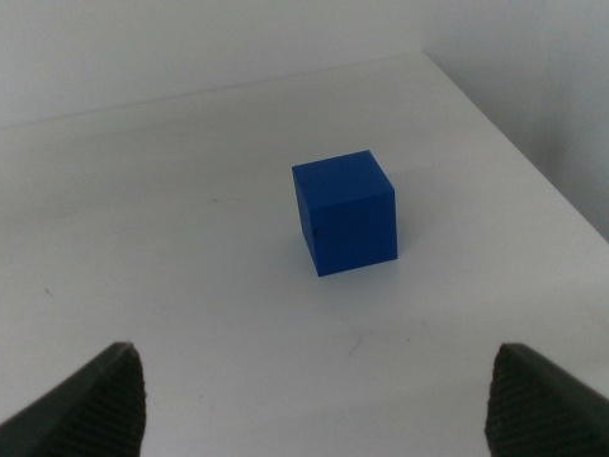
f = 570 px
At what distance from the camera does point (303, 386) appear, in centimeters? 28.4
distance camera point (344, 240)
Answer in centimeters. 33.7
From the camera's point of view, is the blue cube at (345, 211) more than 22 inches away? no
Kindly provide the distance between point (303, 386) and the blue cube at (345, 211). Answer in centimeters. 10.0
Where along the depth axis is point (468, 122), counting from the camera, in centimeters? 48.7
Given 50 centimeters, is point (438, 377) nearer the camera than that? yes
